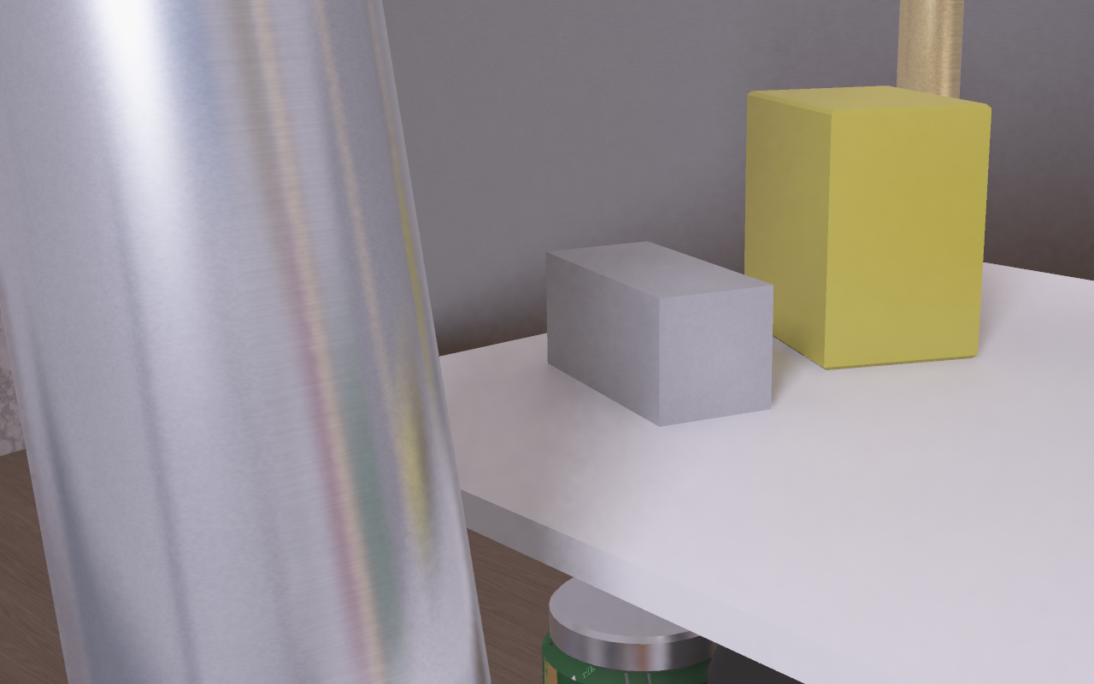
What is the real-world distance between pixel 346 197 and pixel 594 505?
4.45 inches

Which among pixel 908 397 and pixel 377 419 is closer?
pixel 377 419

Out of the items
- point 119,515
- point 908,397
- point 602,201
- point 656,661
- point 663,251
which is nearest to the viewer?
point 119,515

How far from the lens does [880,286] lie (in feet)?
1.121

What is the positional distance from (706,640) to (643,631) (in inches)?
0.97

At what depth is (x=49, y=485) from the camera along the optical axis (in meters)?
0.165

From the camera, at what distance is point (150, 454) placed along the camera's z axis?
15.7 cm

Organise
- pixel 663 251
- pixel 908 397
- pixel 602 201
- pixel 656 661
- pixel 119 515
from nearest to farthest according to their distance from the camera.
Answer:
pixel 119 515
pixel 908 397
pixel 663 251
pixel 656 661
pixel 602 201

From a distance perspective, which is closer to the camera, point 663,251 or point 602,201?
point 663,251

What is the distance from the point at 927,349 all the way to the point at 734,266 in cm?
345.6

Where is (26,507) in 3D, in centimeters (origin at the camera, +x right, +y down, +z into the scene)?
(-118.6, 37.7, 346.4)

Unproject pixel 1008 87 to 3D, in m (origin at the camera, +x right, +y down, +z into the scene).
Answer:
(0.985, -0.542, 3.238)

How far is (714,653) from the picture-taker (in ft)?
1.801

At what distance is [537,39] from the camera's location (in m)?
4.032

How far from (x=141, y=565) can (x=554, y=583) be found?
2.875 m

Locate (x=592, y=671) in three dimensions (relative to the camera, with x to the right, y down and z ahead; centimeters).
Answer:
(1.7, 12.4, 57.3)

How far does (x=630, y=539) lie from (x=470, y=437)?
0.062 metres

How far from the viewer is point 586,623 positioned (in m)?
0.576

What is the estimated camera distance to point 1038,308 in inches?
15.73

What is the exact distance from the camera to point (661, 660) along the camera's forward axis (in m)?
0.565

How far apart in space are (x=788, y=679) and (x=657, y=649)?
6.0 cm

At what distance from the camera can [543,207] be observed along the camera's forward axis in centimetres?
413.8

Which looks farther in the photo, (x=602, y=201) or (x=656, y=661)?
(x=602, y=201)
